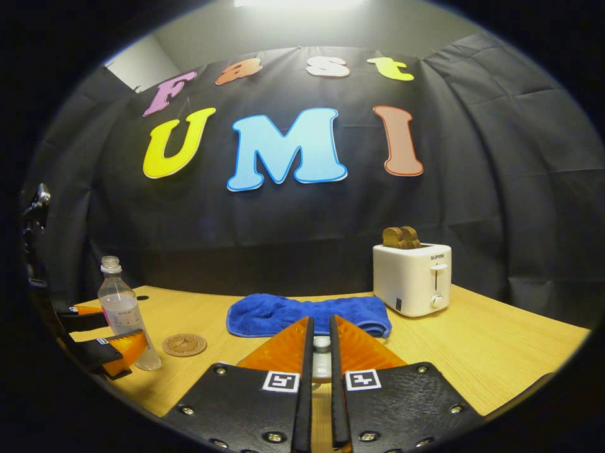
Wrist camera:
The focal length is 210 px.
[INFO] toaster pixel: (413, 278)
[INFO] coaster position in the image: (184, 345)
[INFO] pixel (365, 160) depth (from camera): 59 cm
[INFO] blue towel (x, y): (293, 314)
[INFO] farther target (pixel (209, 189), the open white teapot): Not in this picture
